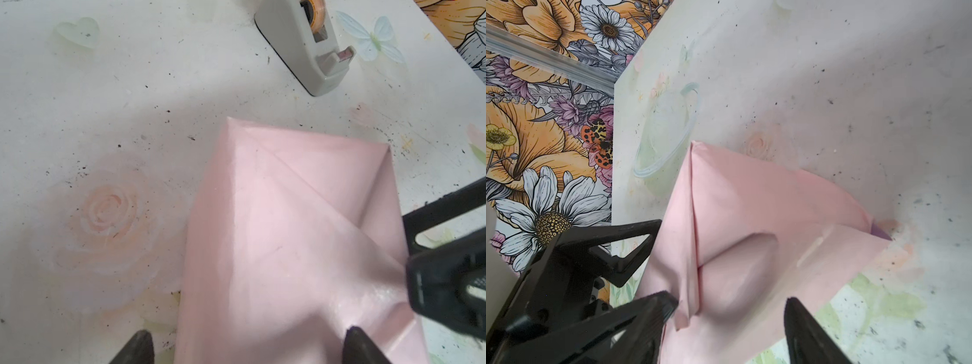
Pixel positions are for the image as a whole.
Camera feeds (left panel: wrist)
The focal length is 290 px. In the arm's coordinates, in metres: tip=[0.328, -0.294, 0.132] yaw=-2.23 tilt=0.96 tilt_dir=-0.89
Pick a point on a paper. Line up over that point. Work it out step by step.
Paper: pixel (285, 223)
Where the gripper would land: (247, 350)
Offset right in the picture ≈ 0.012 m
Offset up in the picture ≈ 0.038 m
Picture right, in the arm's axes = (cos(yaw), sin(yaw)) = (cos(-2.23), sin(-2.23)) = (-0.612, -0.790)
Picture up, in the arm's axes = (-sin(yaw), cos(yaw)) = (0.790, -0.612)
Move = offset right · picture right + offset up · picture up = 0.012 · (-0.612, -0.790) + 0.038 · (0.790, -0.612) = (0.023, -0.033) m
New position = tip + move = (0.328, -0.294) + (0.023, -0.033) = (0.351, -0.327) m
Length of the move = √(0.023² + (-0.033)²) = 0.040 m
Lined up before the move (within 0.02 m)? 0.040 ≥ 0.02, so no
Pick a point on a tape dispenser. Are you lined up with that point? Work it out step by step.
Tape dispenser: pixel (308, 33)
Where the gripper would land: (247, 350)
Offset right in the picture ≈ 0.095 m
Offset up in the picture ≈ 0.268 m
Picture right, in the arm's axes = (cos(yaw), sin(yaw)) = (cos(-2.23), sin(-2.23)) = (-0.612, -0.790)
Picture up, in the arm's axes = (-sin(yaw), cos(yaw)) = (0.790, -0.612)
Move = offset right · picture right + offset up · picture up = 0.095 · (-0.612, -0.790) + 0.268 · (0.790, -0.612) = (0.154, -0.239) m
New position = tip + move = (0.328, -0.294) + (0.154, -0.239) = (0.482, -0.533) m
Length of the move = √(0.154² + (-0.239)²) = 0.284 m
Lined up (within 0.02 m)? 0.284 ≥ 0.02, so no
